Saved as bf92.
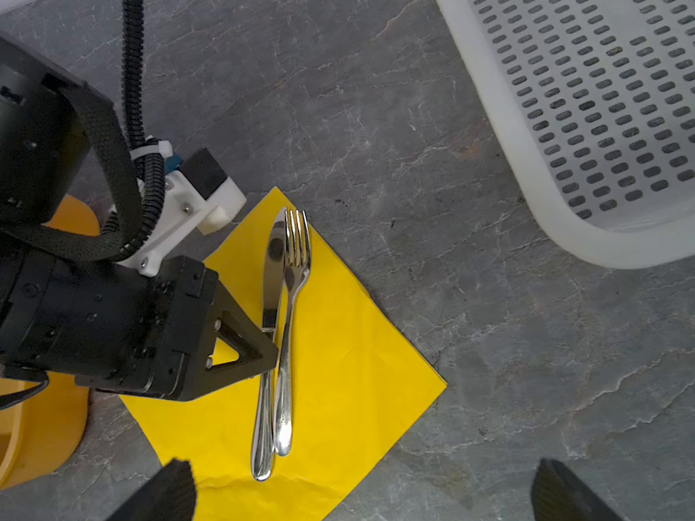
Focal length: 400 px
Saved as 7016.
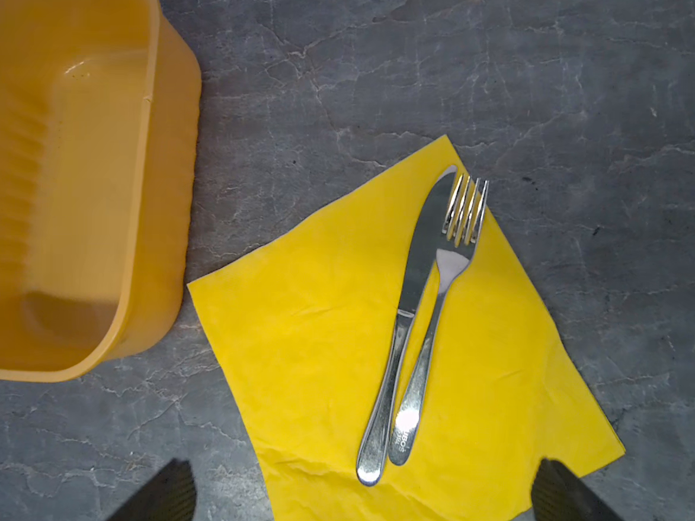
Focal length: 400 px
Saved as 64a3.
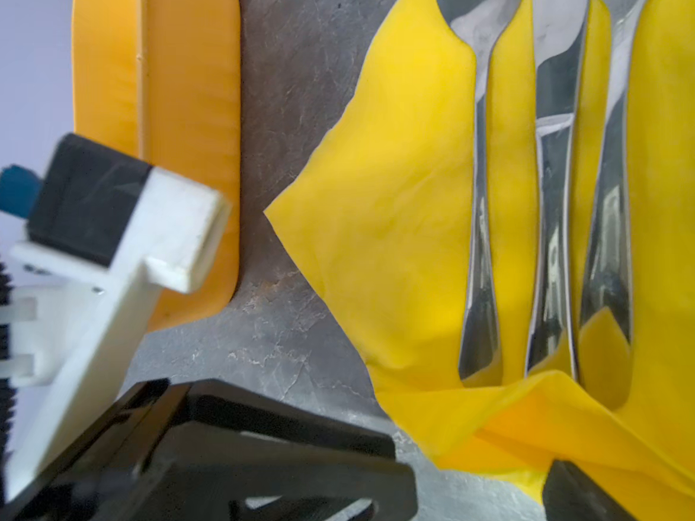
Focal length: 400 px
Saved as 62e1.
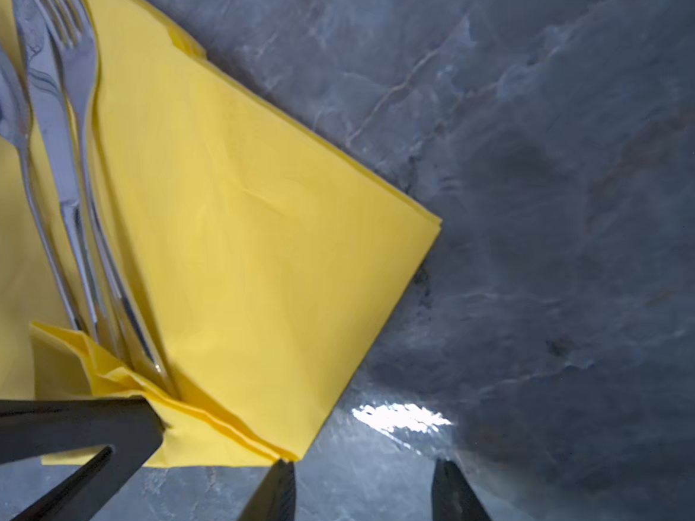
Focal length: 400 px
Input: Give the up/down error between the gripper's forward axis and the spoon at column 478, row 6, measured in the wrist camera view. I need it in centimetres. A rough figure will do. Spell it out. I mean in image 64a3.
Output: up by ten centimetres
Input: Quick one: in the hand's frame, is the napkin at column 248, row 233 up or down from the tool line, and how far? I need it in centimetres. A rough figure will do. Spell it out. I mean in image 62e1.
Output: up by four centimetres
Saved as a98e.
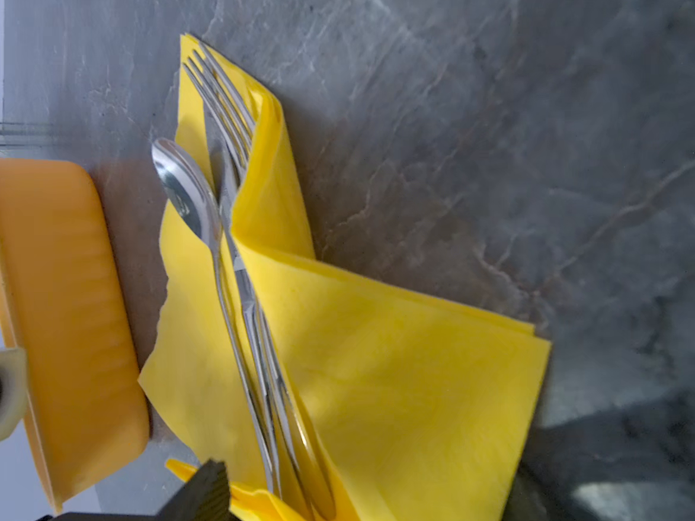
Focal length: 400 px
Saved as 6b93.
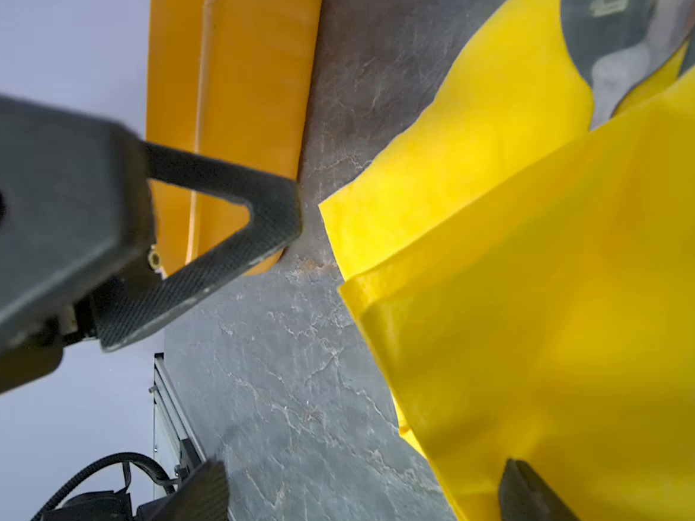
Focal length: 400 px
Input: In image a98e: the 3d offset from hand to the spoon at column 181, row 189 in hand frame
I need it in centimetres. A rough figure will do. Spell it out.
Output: left by seven centimetres, then up by four centimetres, then forward by ten centimetres
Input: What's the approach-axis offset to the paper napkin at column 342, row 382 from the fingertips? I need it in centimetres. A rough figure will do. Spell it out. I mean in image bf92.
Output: fifteen centimetres
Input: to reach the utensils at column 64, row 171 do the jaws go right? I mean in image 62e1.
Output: no
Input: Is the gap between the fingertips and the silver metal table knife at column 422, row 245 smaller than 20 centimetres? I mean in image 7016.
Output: yes
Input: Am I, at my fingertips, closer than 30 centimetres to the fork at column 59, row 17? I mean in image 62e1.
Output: yes
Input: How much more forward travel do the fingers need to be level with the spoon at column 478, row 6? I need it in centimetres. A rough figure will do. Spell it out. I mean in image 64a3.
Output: nine centimetres
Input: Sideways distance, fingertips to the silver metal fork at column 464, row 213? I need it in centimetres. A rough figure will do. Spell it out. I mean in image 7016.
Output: right by seven centimetres
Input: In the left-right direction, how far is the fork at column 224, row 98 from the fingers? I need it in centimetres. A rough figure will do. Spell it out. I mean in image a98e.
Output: left by five centimetres
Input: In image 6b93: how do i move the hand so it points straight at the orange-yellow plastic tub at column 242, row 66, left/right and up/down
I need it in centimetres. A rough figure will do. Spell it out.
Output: left by six centimetres, then up by eight centimetres
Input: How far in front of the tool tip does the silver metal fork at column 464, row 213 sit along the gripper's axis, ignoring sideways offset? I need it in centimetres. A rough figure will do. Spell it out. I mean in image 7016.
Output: seventeen centimetres
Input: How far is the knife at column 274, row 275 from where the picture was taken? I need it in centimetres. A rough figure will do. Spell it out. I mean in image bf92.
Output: thirty-one centimetres
